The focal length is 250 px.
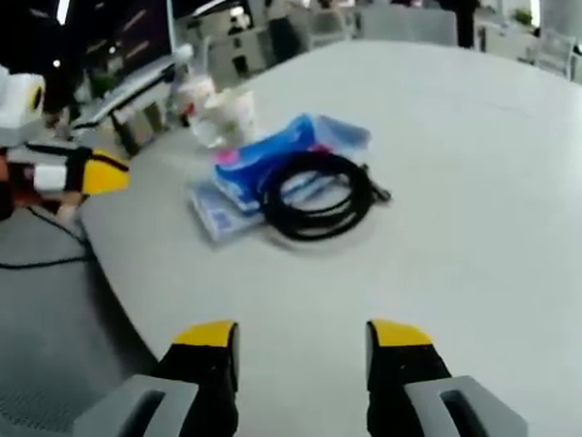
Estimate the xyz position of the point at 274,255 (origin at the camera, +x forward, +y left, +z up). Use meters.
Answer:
(0.219, 0.014, -0.032)

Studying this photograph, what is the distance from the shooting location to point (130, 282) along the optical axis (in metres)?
0.23

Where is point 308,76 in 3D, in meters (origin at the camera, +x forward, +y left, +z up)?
(0.573, -0.044, 0.358)

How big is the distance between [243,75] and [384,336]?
4.39 m

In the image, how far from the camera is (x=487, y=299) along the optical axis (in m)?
0.14

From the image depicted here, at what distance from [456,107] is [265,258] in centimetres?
38.3

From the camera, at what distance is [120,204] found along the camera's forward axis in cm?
36.0

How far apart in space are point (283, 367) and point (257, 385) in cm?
2.2

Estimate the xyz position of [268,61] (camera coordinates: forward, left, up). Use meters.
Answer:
(3.396, 0.350, 2.409)

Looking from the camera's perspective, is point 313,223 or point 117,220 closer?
point 313,223

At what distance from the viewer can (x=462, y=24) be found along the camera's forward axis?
1.56 m

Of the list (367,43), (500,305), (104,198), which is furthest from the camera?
(367,43)

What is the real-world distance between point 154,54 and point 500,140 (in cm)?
73.2

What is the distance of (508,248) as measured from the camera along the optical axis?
0.16 m

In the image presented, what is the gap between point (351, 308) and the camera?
170 millimetres

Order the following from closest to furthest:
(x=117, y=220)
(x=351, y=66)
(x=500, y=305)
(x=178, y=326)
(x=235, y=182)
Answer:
1. (x=500, y=305)
2. (x=178, y=326)
3. (x=235, y=182)
4. (x=117, y=220)
5. (x=351, y=66)

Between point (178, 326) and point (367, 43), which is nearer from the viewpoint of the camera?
point (178, 326)

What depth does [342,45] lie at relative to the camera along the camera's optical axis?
2.811ft

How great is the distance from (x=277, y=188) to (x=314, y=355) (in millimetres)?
158

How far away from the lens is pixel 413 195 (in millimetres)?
227

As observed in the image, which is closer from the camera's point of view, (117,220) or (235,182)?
(235,182)

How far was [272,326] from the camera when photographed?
0.17 m

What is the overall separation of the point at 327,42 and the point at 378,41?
6.194ft
